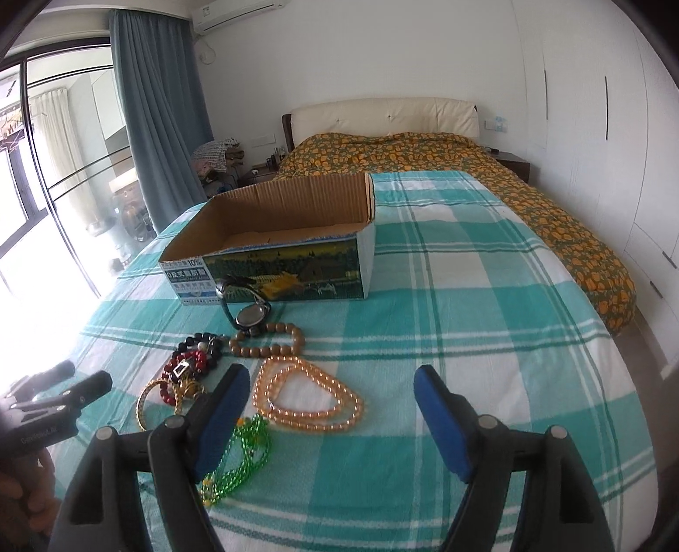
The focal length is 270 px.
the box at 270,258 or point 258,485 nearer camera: point 258,485
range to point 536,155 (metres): 1.92
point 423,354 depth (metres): 0.24
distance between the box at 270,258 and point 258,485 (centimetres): 22
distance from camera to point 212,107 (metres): 2.13
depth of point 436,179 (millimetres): 642
